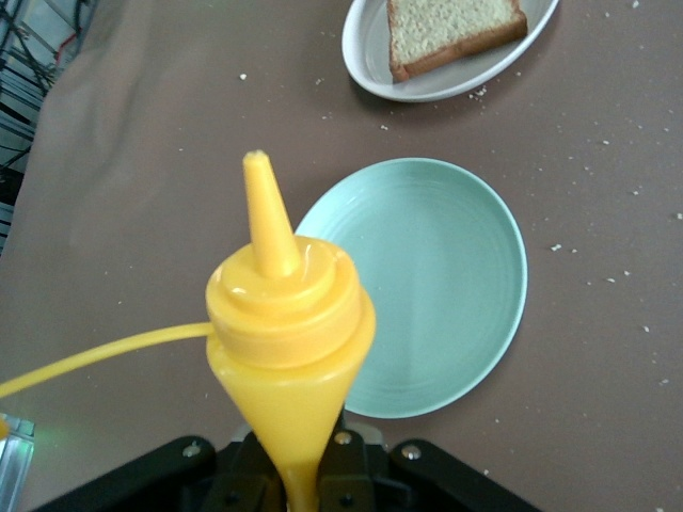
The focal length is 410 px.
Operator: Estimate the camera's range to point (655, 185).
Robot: 26.6 centimeters
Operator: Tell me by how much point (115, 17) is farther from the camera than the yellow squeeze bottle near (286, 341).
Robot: 67.6 centimeters
